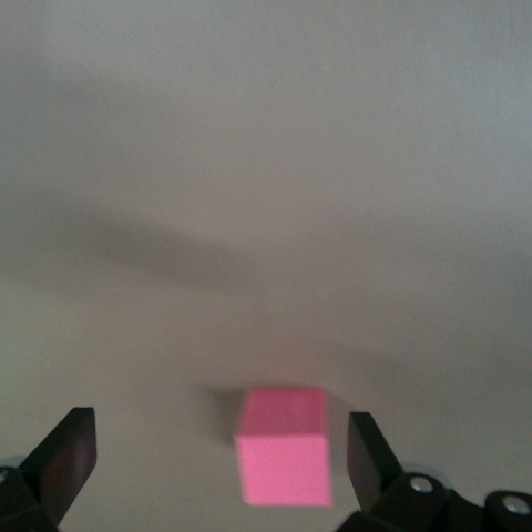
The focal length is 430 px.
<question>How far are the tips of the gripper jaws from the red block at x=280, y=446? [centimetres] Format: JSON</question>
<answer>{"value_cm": 13.4}</answer>
